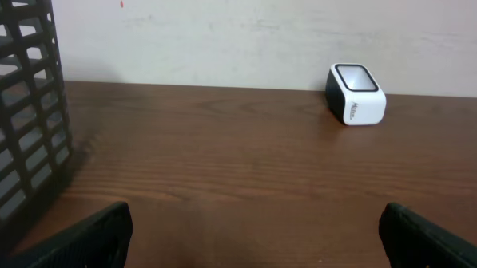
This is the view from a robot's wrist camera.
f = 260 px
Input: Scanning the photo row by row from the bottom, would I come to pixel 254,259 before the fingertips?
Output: yes
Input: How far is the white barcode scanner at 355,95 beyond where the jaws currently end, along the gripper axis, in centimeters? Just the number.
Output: 38.0
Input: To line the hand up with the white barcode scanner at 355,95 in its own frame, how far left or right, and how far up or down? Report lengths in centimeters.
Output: right by 18.3 and down by 8.8
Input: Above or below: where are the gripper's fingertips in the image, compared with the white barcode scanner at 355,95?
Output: below
